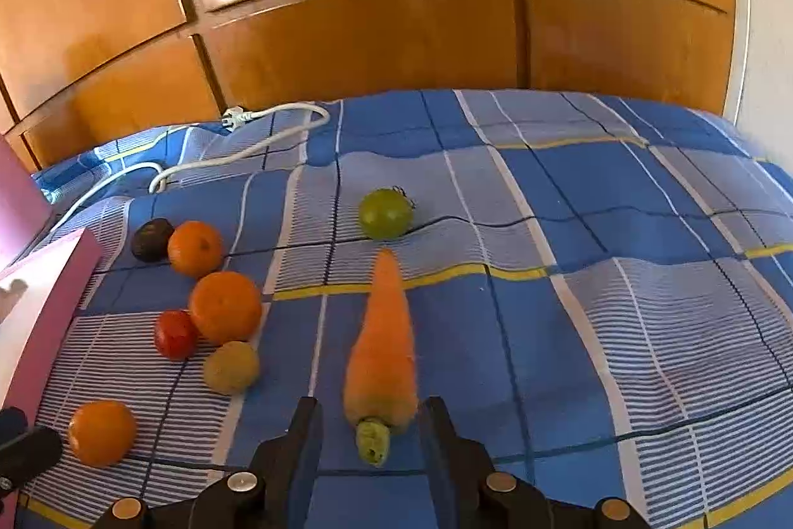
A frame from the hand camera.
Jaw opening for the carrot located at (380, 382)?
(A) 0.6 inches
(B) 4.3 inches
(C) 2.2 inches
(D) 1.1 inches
D

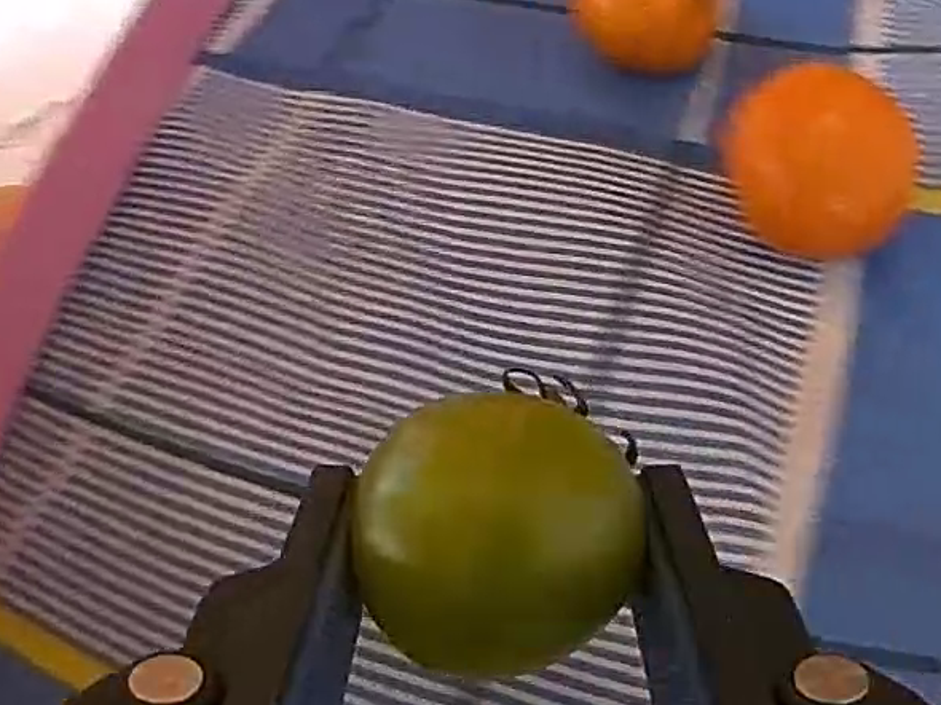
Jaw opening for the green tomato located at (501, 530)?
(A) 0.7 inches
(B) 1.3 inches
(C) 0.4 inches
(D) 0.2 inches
B

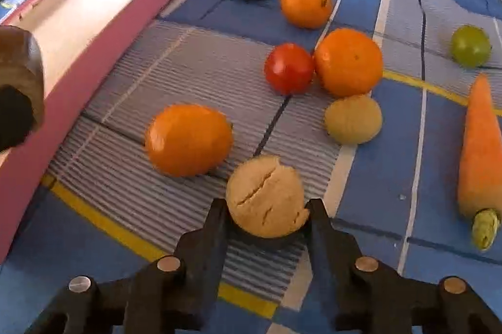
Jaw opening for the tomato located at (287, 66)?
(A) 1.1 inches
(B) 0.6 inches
A

